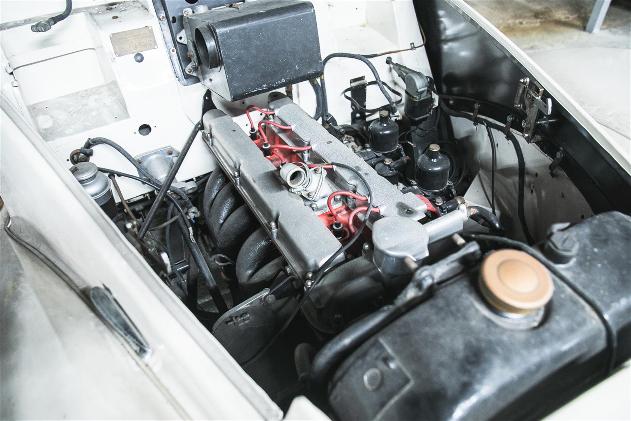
Operator: Which thing is bigger actually, the metal identification plate or the metal clamp seen at 531,105?
Robot: metal clamp
Operator: So how far is the metal identification plate seen at 133,41 from the metal clamp seen at 531,105 in feet? A rough figure will do. Number only.
Robot: 4
Operator: depth from camera for the metal identification plate
Report lengths in feet. A rough figure will do. Number only.
Robot: 5
Operator: Where along the depth axis is the metal clamp seen at 531,105, counting from the camera in feet? A rough figure will do. Number only.
Robot: 5
